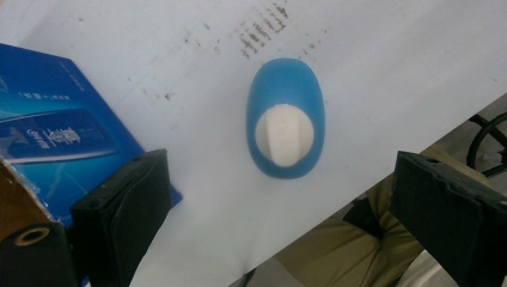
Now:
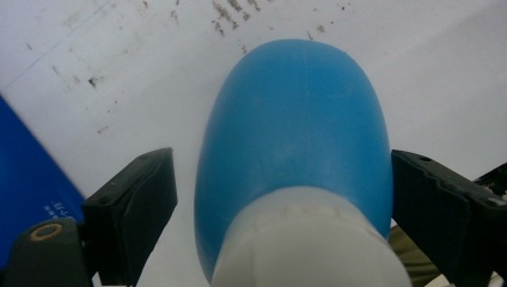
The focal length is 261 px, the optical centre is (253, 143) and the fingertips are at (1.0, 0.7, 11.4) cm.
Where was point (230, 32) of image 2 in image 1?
[253, 56]
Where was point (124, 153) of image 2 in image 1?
[189, 142]
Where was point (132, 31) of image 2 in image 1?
[191, 62]
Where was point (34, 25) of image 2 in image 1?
[132, 66]
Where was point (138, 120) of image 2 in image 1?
[196, 119]
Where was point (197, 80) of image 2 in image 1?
[234, 88]
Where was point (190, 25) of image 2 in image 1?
[227, 54]
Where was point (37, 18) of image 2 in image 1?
[134, 61]
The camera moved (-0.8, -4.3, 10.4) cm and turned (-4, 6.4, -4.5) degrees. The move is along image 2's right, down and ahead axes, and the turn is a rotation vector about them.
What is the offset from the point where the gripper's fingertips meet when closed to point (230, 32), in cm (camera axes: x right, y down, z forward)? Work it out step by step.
Same point in image 1: (253, 56)
Lens distortion: small
Corrected for the turn = (253, 56) rotated by (4, -6.4, 4.5) degrees = (231, 34)
Parallax in y = 34 - 32 = 2 px, too small to triangulate
Depth ≈ 21.0 cm
Right of the camera = (x - centre x) × depth / focal length = (230 - 253) × 21.0 / 261 = -1.9 cm
Down from the camera = (y - centre y) × depth / focal length = (32 - 143) × 21.0 / 261 = -8.9 cm
From the fingertips = (right, down, depth) - fingertips = (-1.9, -8.9, 21.0) - (1.0, 0.7, 11.4) = (-2.9, -9.6, 9.6) cm
Between the fingers? no
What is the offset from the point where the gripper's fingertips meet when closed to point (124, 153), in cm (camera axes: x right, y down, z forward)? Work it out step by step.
Same point in image 1: (189, 142)
Lens distortion: small
Corrected for the turn = (189, 142) rotated by (4, -6.4, 4.5) degrees = (158, 117)
Parallax in y = 117 - 153 = -36 px
Pixels from centre = 117 - 143 = -26 px
Depth = (focal length × move down - pixels from centre × move ahead) / parallax = (261 × (-4.3) - (-26) × 10.4) / (-36) = (-1122.3 - (-270.4)) / (-36) = -851.9 / (-36) = 23.7 cm
Right of the camera = (x - centre x) × depth / focal length = (124 - 253) × 23.7 / 261 = -11.7 cm
Down from the camera = (y - centre y) × depth / focal length = (153 - 143) × 23.7 / 261 = 0.9 cm
From the fingertips = (right, down, depth) - fingertips = (-11.7, 0.9, 23.7) - (1.0, 0.7, 11.4) = (-12.7, 0.2, 12.3) cm
Between the fingers? no
